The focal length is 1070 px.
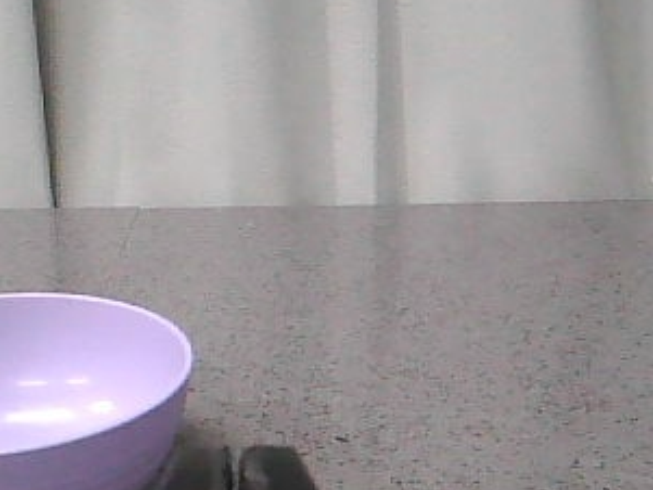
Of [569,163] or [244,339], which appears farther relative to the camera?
[569,163]

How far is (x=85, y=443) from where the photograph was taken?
1.023 feet

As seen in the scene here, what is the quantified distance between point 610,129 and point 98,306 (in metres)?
0.487

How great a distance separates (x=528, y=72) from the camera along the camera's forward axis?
77.3 centimetres

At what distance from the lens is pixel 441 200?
797 millimetres

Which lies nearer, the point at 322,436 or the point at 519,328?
the point at 322,436

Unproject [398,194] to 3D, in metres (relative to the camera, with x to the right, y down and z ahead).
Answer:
(0.052, -0.037, 0.794)

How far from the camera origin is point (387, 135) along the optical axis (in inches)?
30.99

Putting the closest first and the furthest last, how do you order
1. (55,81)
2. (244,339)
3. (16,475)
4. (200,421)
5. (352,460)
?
(16,475) < (352,460) < (200,421) < (244,339) < (55,81)

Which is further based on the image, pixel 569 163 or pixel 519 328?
pixel 569 163

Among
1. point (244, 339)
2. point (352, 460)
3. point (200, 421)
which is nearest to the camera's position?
point (352, 460)

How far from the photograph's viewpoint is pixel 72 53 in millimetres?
760

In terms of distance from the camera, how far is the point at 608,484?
40.6 cm

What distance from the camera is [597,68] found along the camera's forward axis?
774 mm

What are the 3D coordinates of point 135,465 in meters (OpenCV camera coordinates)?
(-0.060, 0.070, 0.335)

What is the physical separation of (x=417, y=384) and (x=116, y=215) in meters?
0.337

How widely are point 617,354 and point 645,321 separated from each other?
1.91 inches

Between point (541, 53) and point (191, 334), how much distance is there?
361 millimetres

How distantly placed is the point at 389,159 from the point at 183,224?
16.1 cm

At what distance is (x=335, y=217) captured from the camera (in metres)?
0.756

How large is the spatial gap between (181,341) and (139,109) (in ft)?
1.389

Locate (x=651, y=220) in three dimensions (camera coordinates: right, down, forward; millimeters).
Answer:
(217, -16, 747)

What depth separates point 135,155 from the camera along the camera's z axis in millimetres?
780
